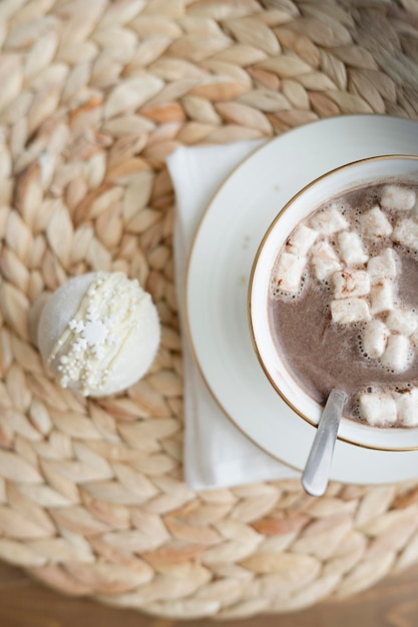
Tell me whether the surface at [84, 264] is closer to the camera than the silver spoon @ [324, 446]. Yes or no? -> No.
Let me know the depth of the marshmallow @ [290, 271]. Measure in cm. A rough figure will do. -> 44 cm.
Using depth, how far is the marshmallow @ [290, 271] from the white linen napkin @ [200, 408]? Measure in cm. A rough figure will do. -> 7 cm.
Estimate depth: the white linen napkin @ [200, 408]. Measure in cm. A rough figure will do. -> 48 cm.
What's the depth of the surface at [281, 177] in this frame? Measure in cm. A rough figure will do. -> 47 cm.
